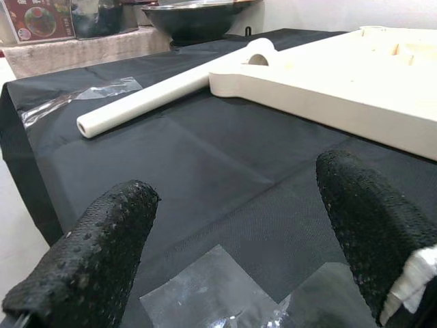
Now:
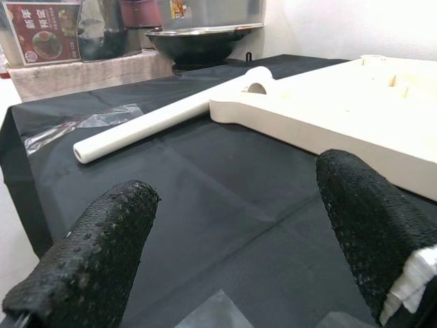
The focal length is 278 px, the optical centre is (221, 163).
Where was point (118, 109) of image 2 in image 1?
[115, 82]
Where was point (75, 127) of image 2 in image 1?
[71, 99]
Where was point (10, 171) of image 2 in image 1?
[10, 148]
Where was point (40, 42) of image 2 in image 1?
[33, 18]
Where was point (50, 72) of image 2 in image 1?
[45, 50]
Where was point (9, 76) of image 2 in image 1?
[3, 55]
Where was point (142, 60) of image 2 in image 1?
[139, 37]
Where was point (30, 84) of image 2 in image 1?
[25, 63]
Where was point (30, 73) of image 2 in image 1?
[24, 51]
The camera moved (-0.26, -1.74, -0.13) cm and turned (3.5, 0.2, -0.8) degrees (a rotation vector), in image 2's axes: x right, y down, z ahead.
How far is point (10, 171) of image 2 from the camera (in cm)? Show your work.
Same point in image 1: (10, 148)
Lens distortion: small
With the camera's turn undone = (10, 148) rotated by (-3.5, -0.2, 0.8) degrees = (9, 162)
Disparity in y = 162 - 171 = -9 px, too small to triangulate
Depth by eye ≈ 61.6 cm
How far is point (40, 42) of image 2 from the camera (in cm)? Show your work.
Same point in image 1: (33, 18)
Lens distortion: small
With the camera's turn undone = (33, 18) rotated by (-3.5, -0.2, 0.8) degrees = (39, 36)
Disparity in y = 36 - 42 = -6 px, too small to triangulate
Depth by eye ≈ 96.1 cm
